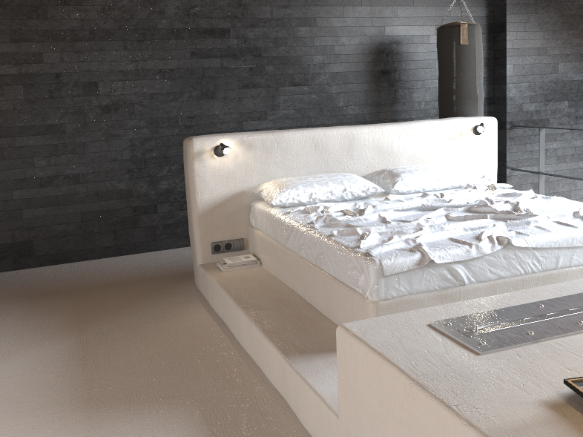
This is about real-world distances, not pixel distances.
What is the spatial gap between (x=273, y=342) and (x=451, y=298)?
89cm

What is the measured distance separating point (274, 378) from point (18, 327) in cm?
197

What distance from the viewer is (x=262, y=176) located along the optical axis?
4.82 metres

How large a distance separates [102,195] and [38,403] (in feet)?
9.50

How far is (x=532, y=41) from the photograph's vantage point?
7.01 metres

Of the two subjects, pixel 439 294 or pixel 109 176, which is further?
pixel 109 176

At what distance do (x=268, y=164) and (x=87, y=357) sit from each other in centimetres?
187

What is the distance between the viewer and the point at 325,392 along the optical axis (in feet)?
8.80

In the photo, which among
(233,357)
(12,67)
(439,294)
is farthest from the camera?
(12,67)

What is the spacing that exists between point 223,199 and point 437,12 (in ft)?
11.5

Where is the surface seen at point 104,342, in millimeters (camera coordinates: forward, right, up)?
(3922, -1097, -727)

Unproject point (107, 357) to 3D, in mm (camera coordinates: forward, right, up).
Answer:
(3687, -1018, -769)

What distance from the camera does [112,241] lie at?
594 centimetres

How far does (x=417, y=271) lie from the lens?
309 centimetres

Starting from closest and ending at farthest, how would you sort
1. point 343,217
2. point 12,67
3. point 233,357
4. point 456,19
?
point 233,357 < point 343,217 < point 12,67 < point 456,19

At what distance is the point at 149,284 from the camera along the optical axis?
5049mm

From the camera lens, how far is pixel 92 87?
565 cm

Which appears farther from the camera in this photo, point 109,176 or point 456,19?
point 456,19

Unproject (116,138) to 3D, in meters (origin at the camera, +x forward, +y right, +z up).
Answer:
(5.80, -1.54, 0.71)

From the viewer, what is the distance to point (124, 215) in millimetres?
5934

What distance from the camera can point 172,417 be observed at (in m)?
2.98

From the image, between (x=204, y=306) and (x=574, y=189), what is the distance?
5.01m
